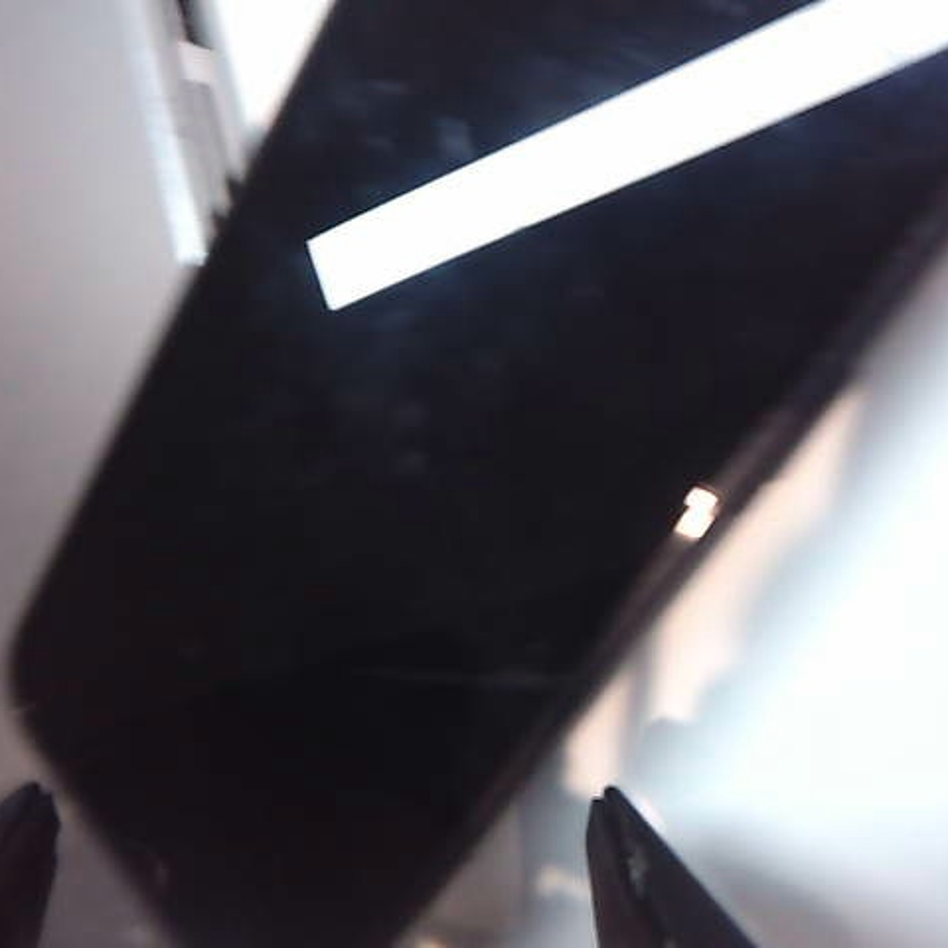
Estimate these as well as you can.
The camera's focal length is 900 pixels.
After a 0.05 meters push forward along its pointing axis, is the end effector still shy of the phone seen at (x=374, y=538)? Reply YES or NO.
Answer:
NO
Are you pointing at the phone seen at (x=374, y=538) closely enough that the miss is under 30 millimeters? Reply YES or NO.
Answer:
YES
